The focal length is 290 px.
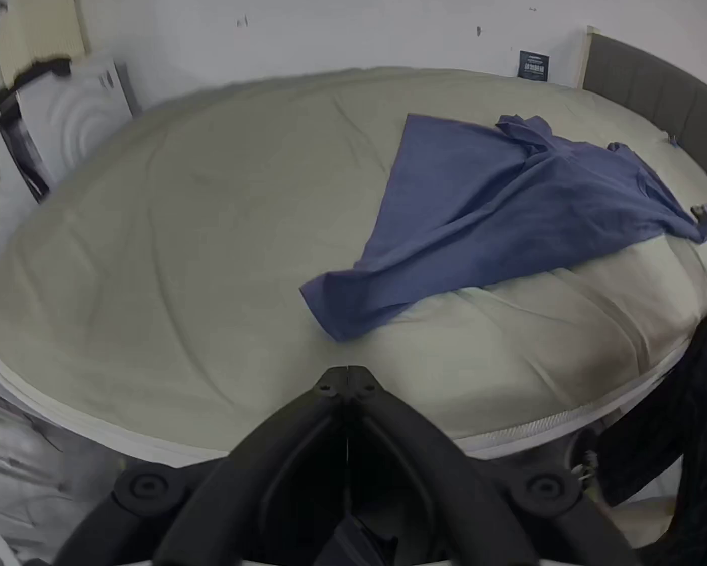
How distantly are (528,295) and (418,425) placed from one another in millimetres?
227

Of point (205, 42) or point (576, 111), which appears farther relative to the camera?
point (205, 42)

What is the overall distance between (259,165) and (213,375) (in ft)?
1.079

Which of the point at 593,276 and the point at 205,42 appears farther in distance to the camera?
the point at 205,42

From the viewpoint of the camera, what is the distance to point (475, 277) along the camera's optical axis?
0.249 m

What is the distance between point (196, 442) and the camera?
17.6cm

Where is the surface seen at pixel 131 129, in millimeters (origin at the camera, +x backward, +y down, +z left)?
(-637, -466, 718)

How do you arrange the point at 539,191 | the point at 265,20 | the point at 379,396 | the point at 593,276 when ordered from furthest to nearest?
the point at 265,20
the point at 539,191
the point at 593,276
the point at 379,396

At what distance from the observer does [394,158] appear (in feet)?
1.306

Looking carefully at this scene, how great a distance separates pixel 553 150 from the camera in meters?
0.381

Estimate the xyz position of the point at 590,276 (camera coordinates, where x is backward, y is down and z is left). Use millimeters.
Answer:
(-252, 2, -267)

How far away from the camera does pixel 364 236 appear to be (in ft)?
0.979

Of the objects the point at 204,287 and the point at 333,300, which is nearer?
the point at 333,300

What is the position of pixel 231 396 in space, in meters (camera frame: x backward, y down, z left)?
(-0.199, 0.090, 0.093)

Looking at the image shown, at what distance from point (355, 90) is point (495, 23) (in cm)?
83.0

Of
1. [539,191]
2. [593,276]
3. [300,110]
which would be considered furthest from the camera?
[300,110]

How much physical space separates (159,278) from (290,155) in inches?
10.93

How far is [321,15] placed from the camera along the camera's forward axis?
0.762 meters

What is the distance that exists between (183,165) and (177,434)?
1.489ft

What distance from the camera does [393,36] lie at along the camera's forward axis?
0.840m

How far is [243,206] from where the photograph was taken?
1.120 ft

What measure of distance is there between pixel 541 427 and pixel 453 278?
0.515 ft

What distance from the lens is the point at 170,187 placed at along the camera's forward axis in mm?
389
